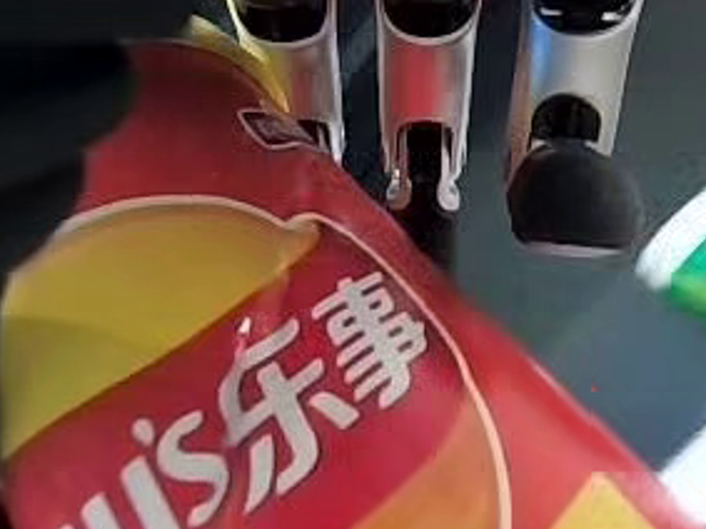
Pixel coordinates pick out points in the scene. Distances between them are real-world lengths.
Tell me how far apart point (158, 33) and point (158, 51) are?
4.6 cm

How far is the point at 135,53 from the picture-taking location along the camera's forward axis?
10.5 cm

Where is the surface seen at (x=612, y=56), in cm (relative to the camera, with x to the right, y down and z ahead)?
(4.3, -3.5, 12.8)

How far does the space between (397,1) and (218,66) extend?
2.9 centimetres

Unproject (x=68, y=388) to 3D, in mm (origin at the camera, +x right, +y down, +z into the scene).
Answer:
(-29, 13, 84)

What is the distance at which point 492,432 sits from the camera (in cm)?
8.2

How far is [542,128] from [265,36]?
51 mm

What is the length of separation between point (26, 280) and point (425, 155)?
0.283ft

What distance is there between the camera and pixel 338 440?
0.268 ft

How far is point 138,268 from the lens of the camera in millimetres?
89

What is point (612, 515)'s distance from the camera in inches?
3.13

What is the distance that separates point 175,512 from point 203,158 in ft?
0.14

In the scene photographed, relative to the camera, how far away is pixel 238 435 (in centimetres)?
8.2

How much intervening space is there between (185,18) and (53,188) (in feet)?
0.06

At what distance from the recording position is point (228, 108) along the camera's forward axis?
0.10 meters

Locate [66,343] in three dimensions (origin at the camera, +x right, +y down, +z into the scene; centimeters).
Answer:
(-3.0, 0.8, 8.6)

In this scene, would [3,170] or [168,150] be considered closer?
[3,170]

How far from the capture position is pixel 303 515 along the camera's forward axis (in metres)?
0.08

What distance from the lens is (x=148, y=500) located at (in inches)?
3.15

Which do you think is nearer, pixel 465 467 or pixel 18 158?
pixel 18 158
